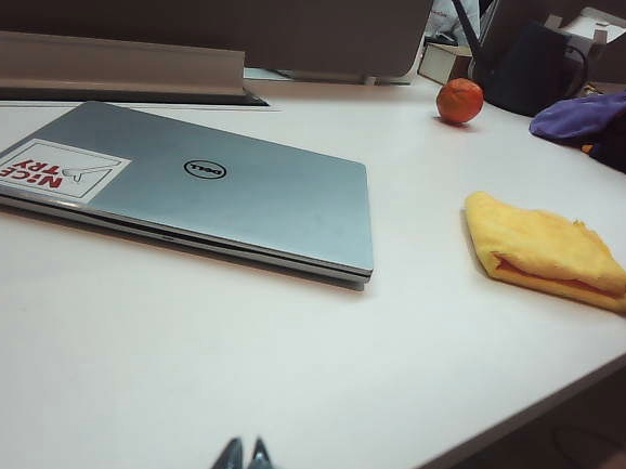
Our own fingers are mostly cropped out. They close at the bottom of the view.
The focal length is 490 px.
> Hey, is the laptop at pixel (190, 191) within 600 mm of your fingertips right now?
yes
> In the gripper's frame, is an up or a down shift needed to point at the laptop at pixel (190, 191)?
down
